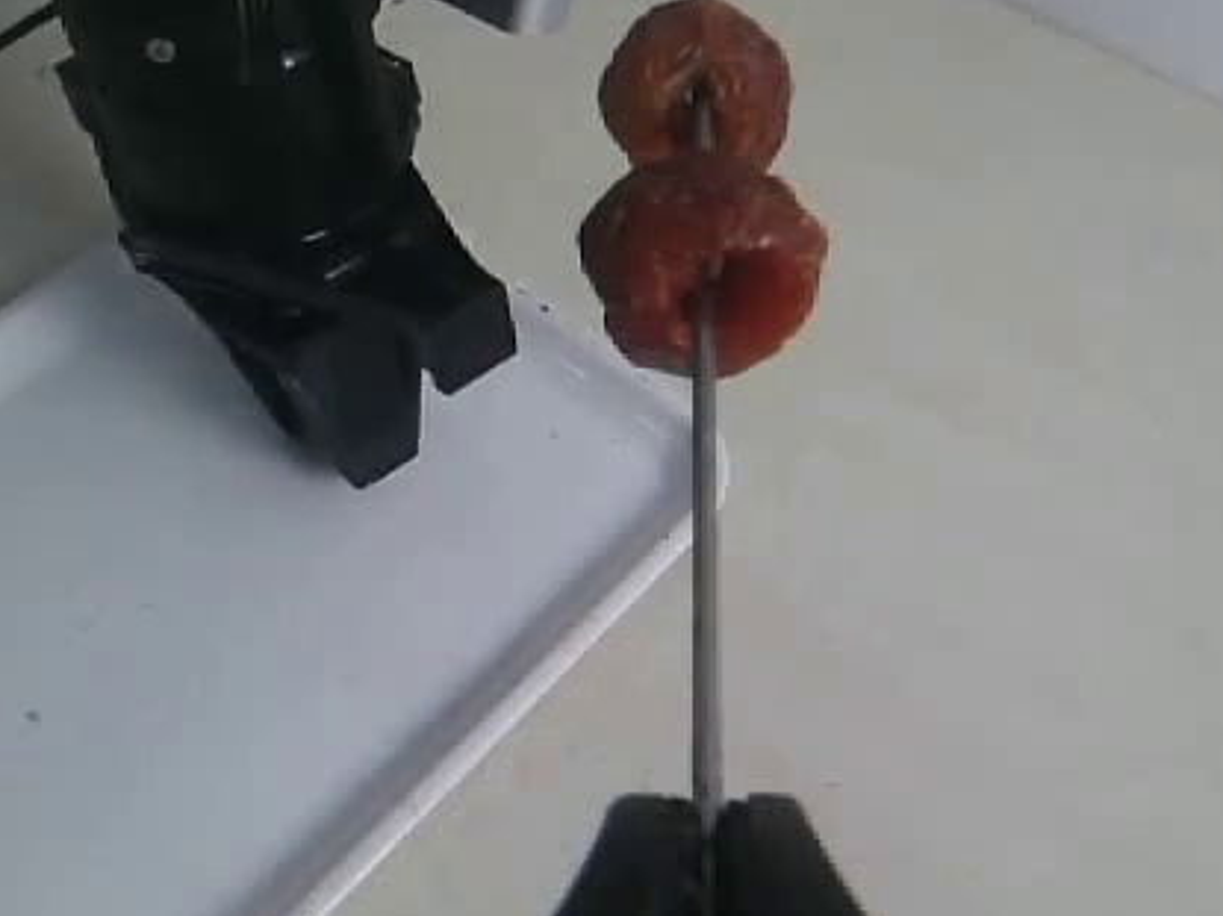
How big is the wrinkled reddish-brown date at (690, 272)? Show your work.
True size ~ 2.1 cm
Endpoints: (614, 337), (790, 189)
Size in pixels = sqrt((790 - 614)**2 + (337 - 189)**2) = 230 px
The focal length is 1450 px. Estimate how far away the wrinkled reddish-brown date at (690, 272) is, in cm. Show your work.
Distance from the camera = focal length * true size / size in pixels = 1450 * 2.1 / 230 = 13.2 cm
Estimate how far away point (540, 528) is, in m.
0.41
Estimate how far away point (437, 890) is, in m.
0.35
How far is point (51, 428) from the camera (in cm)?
40.7
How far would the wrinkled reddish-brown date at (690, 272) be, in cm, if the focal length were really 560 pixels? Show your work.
Distance from the camera = focal length * true size / size in pixels = 560 * 2.1 / 230 = 5.1 cm
